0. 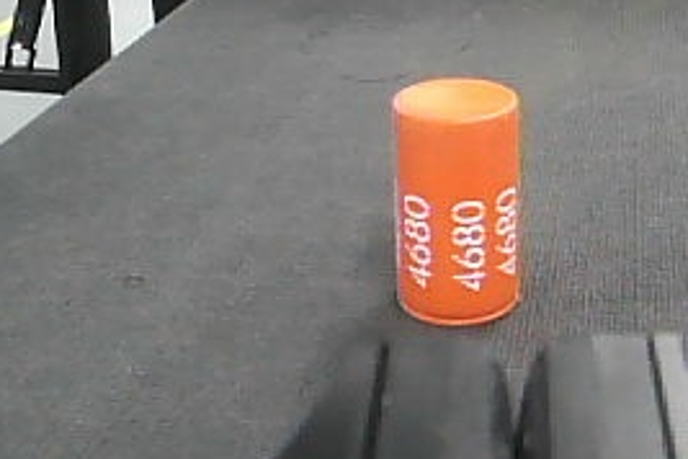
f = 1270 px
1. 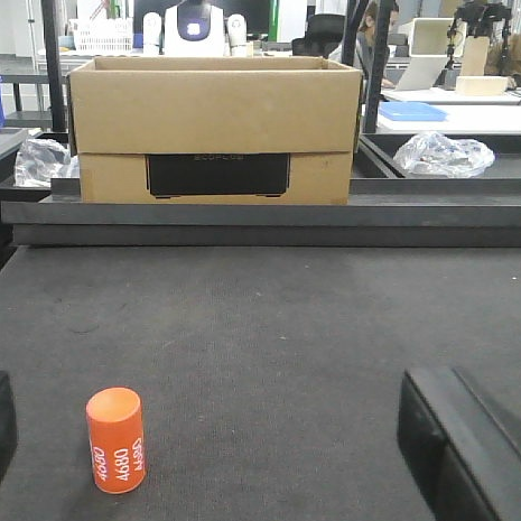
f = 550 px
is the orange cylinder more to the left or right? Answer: left
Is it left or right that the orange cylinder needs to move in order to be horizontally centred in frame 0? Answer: left
